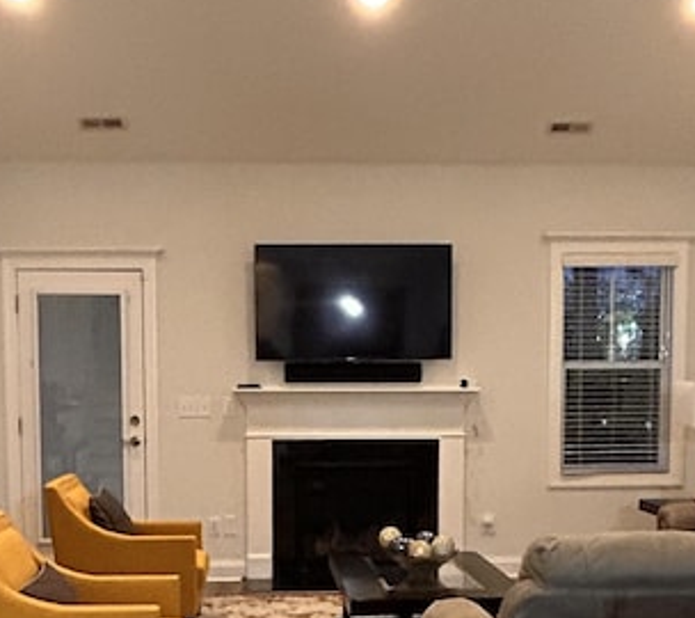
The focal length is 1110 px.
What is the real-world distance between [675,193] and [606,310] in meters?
0.93

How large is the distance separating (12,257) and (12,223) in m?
0.22

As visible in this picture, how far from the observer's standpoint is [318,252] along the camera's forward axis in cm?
729

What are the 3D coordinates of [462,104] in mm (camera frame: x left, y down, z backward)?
(-709, -1262, -6742)

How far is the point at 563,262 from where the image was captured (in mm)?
7376

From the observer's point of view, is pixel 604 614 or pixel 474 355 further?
pixel 474 355

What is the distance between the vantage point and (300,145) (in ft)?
23.6

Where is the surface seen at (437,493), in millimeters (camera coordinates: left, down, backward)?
(-599, 1192, -7337)

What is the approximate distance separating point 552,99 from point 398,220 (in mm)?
1367

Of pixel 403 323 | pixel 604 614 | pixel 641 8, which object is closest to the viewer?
pixel 604 614

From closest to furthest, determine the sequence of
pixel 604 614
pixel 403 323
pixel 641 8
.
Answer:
pixel 604 614, pixel 641 8, pixel 403 323

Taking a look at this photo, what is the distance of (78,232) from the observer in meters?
7.48

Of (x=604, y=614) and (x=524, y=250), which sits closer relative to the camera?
(x=604, y=614)

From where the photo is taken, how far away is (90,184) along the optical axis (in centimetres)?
746

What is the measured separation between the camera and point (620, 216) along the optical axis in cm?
734

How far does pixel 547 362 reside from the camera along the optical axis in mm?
7394

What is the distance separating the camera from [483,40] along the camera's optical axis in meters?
6.18

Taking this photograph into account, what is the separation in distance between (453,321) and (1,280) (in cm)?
292

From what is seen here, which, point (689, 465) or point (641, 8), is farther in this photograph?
point (689, 465)

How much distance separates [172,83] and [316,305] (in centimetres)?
168

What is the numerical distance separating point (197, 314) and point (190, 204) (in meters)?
0.72

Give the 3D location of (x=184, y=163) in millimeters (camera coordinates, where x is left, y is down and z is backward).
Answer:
(1058, -960, -7423)

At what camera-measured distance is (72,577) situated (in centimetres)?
447
